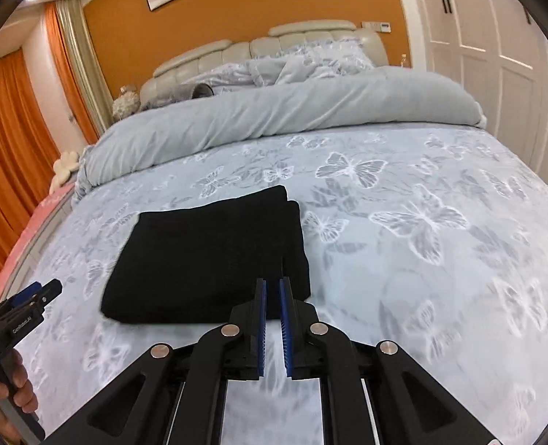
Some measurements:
Q: Verify: the surface at (292,38) has smaller depth from the camera than the surface at (206,131).
A: no
Q: Verify: the surface at (172,54) has smaller depth from the camera than the surface at (349,366).
A: no
Q: Verify: the surface at (366,51) has smaller depth from the camera than the surface at (183,142).
A: no
Q: How far back from the lens is the surface at (437,220)? Answer in inches. Tell me briefly.
A: The surface at (437,220) sits about 11.3 in away.
Q: Estimate the true distance between the surface at (292,38) and the surface at (172,54). Answer in inches. Tell me briefly.
A: Straight line: 38.7 in.
Q: Q: distance between the surface at (437,220) and the surface at (366,51)? Answer in inches. Tell me briefly.
A: The distance is about 56.4 in.
